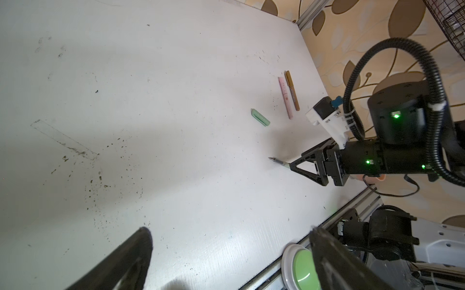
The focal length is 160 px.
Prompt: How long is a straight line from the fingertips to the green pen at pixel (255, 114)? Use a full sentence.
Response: From the end effector fingertips to the green pen at pixel (255, 114) it is 0.355 m.

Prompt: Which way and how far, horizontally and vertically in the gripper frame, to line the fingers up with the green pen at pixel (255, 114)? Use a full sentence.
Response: To line the gripper up with the green pen at pixel (255, 114) in its own frame, it should move 0.066 m to the right and 0.035 m down.

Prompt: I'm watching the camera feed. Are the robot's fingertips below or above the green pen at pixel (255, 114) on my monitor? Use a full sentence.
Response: The robot's fingertips appear below the green pen at pixel (255, 114) in the image.

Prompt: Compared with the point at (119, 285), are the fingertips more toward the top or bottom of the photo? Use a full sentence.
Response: The fingertips are nearer the top of the photo than the point at (119, 285).

